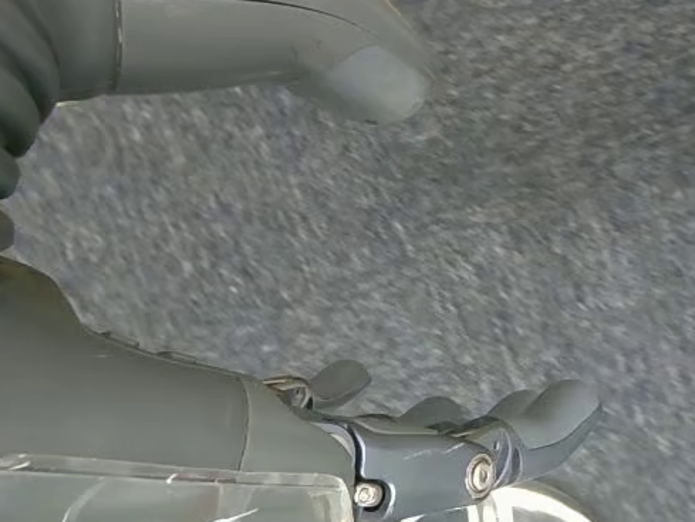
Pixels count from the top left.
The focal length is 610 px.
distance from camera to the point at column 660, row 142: 71.9 cm
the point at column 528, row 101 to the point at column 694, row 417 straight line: 47.8 cm
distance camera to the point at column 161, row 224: 80.5 cm
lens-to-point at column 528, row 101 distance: 73.1 cm
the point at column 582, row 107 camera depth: 72.4 cm
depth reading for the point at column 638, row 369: 76.7 cm
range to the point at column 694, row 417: 76.9 cm
